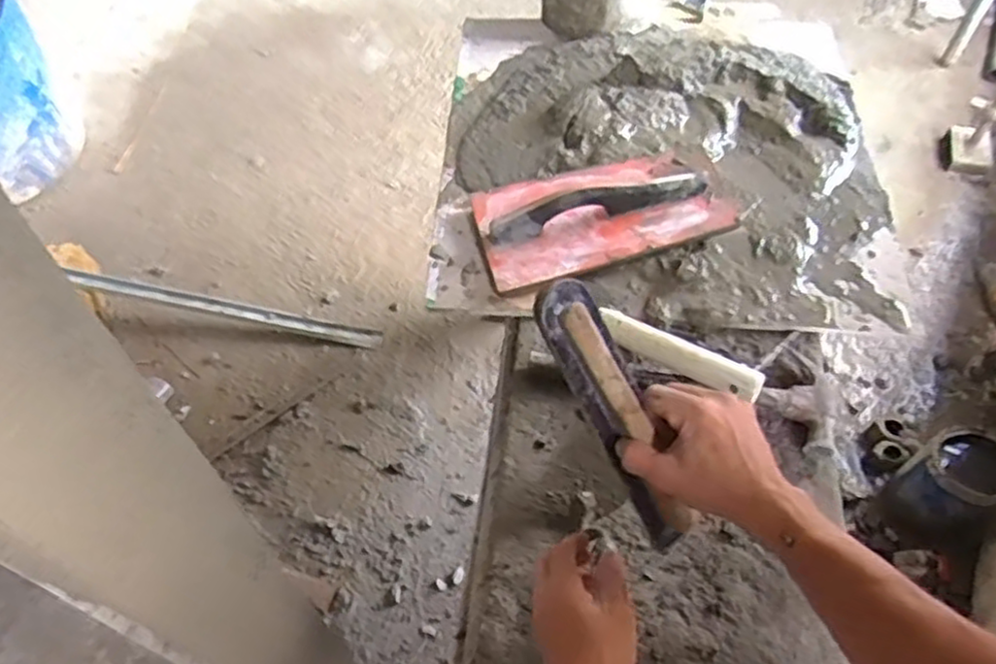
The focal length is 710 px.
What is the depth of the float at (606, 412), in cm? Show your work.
Edge pixels: (550, 286), (684, 535)
Physical span ≈ 20.8 cm
Span in pixels = √((684 − 550)² + (535 − 286)²) = 283 px
Depth = focal length × physical span / span in pixels = 710 × 20.8 / 283 = 52.2 cm
